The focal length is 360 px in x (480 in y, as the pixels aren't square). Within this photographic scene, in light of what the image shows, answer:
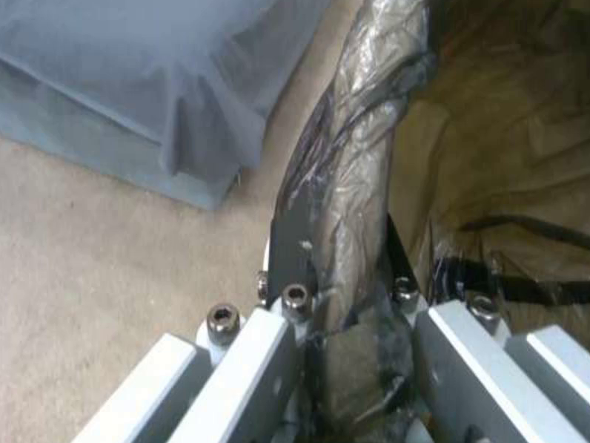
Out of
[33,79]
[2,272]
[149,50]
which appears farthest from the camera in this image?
[2,272]

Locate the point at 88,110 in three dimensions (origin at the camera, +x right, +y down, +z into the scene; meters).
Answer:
(-0.326, -0.132, 0.559)

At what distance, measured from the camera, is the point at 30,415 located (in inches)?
20.74

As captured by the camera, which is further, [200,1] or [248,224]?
[248,224]

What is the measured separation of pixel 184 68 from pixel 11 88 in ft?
1.19

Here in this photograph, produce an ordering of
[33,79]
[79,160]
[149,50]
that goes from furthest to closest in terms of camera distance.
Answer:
1. [79,160]
2. [33,79]
3. [149,50]

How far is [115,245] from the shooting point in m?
0.69

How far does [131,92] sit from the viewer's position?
508mm

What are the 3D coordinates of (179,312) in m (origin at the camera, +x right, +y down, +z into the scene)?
(-0.194, 0.114, 0.609)

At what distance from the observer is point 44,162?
0.82 m

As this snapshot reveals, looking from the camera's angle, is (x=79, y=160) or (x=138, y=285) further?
(x=79, y=160)

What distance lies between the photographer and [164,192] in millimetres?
734

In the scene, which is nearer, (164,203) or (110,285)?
(110,285)

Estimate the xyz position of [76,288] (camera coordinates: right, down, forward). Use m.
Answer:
(-0.391, 0.090, 0.638)

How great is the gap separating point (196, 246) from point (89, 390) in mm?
242

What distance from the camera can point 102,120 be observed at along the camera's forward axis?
0.56 metres

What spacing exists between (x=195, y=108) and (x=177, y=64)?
0.05m

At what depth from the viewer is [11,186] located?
0.78m

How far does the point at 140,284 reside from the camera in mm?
638

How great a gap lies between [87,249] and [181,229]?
182mm

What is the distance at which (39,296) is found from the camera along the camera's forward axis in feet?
2.07

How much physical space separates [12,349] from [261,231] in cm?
43.8

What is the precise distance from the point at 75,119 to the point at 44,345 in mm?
282
